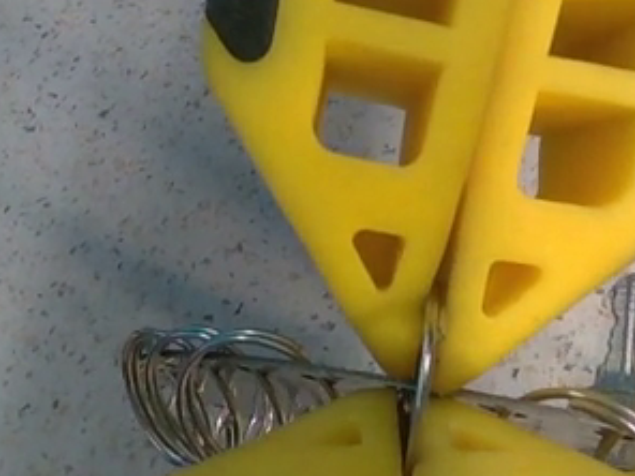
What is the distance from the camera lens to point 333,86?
83 millimetres

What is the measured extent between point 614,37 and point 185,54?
0.259 m

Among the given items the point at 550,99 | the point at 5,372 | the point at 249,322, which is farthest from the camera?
the point at 5,372

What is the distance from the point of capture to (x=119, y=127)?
12.36 inches

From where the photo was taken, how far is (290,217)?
0.077 m

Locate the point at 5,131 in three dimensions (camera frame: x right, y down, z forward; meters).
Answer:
(-0.120, -0.042, 0.331)

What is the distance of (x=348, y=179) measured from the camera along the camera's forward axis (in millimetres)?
74

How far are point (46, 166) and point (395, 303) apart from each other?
0.262 m

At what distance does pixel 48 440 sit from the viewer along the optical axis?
26.6cm

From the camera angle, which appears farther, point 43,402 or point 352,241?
point 43,402

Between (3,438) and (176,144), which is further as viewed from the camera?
(176,144)

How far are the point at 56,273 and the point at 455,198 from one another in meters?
0.240

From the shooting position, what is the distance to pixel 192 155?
0.297m

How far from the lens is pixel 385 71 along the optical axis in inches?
2.96

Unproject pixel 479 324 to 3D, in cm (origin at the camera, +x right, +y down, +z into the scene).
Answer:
(1.5, 0.8, 8.0)

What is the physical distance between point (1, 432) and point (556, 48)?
0.237 meters

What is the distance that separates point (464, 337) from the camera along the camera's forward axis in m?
0.080
